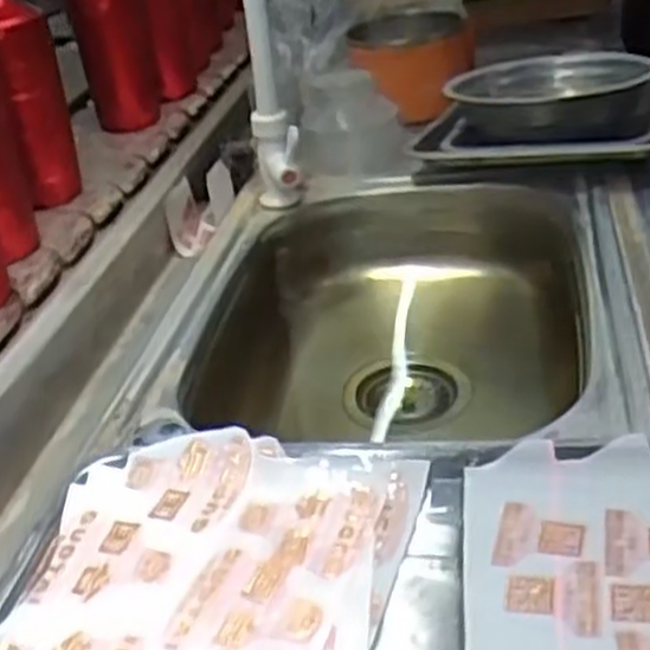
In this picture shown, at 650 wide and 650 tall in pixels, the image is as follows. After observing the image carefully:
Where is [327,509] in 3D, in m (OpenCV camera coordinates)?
(0.001, 0.102, 0.516)

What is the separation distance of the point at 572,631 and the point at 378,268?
48.1cm

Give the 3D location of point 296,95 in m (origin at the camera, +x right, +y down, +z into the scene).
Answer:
(-0.030, -0.237, 0.972)

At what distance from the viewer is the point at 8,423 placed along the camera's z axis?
23.92 inches

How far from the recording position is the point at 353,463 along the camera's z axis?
53.9cm

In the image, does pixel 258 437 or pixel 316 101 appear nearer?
pixel 258 437

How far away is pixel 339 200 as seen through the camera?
3.055 ft

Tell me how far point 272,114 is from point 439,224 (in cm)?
19.5

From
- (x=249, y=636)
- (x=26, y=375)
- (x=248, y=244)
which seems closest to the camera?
(x=249, y=636)

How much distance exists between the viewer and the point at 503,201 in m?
0.893

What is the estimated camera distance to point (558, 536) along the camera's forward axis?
48.1cm

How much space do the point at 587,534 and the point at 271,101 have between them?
53.9 cm

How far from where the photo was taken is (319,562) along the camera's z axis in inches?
19.10

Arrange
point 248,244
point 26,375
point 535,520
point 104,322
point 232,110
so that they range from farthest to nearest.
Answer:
point 232,110 > point 248,244 > point 104,322 > point 26,375 > point 535,520

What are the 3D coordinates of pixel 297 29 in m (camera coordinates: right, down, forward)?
(-0.031, -0.337, 1.071)

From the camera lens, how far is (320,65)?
109.2 centimetres

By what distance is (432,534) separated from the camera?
49.7 centimetres

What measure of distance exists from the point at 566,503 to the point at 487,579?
67 mm

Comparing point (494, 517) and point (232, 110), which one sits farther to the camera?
point (232, 110)

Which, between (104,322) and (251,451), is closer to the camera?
(251,451)

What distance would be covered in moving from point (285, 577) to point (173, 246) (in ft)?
1.660

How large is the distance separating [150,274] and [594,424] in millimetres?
453

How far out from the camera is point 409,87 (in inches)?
42.54
